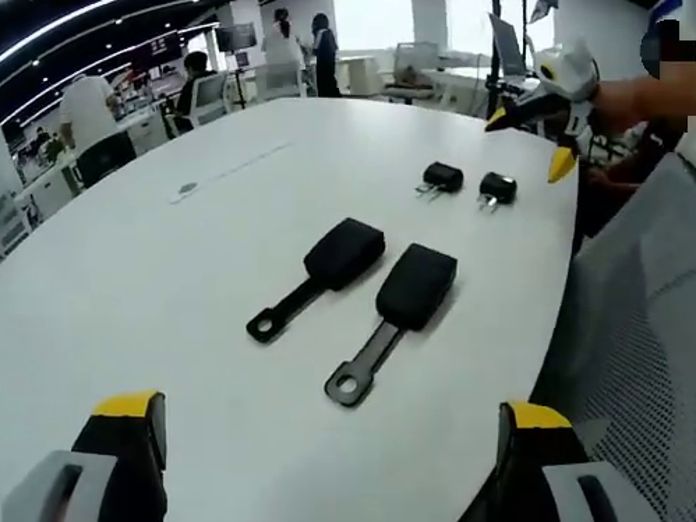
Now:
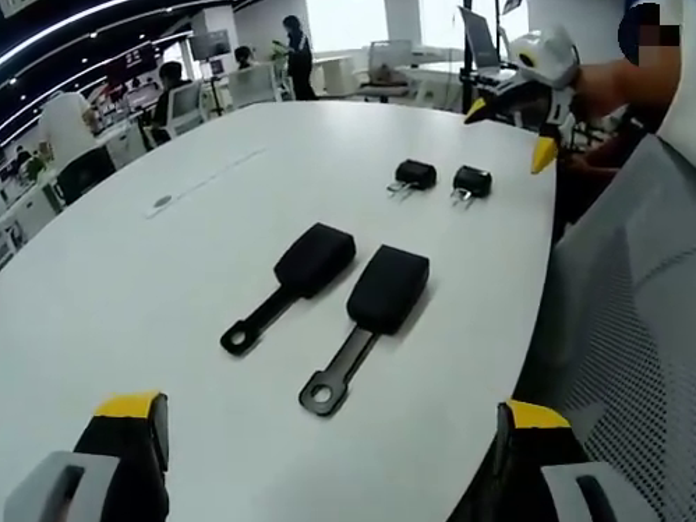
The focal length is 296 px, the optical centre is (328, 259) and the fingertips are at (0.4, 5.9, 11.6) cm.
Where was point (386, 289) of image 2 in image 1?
[414, 287]
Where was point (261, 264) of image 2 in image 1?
[284, 257]
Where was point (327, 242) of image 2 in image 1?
[357, 237]
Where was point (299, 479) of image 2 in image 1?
[319, 468]
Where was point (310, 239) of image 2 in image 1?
[340, 233]
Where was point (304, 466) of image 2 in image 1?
[325, 456]
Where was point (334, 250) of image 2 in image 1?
[364, 245]
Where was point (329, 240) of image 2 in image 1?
[360, 235]
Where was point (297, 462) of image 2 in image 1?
[319, 452]
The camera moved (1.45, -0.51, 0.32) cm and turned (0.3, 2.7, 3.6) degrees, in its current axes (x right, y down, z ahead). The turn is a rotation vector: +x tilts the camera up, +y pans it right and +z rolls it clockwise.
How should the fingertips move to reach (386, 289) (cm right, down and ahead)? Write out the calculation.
Same point in image 1: (414, 287)
Lens distortion: too large to triangulate
Depth by eye ≈ 23.3 cm
Right of the camera ≈ 4.7 cm
Down from the camera ≈ 2.5 cm
From the fingertips = (right, down, depth) - fingertips = (4.7, 2.5, 23.3) - (0.4, 5.9, 11.6) = (4.3, -3.4, 11.7) cm
If I closed now, would that point be between the fingertips? no
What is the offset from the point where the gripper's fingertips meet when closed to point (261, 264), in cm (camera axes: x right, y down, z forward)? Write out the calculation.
Same point in image 1: (284, 257)
Lens distortion: too large to triangulate
Depth by eye ≈ 31.7 cm
Right of the camera = (x - centre x) * depth / focal length = (261 - 328) * 31.7 / 296 = -7.2 cm
Down from the camera = (y - centre y) * depth / focal length = (264 - 259) * 31.7 / 296 = 0.5 cm
From the fingertips = (right, down, depth) - fingertips = (-7.2, 0.5, 31.7) - (0.4, 5.9, 11.6) = (-7.6, -5.4, 20.1) cm
If I closed now, would that point be between the fingertips? no
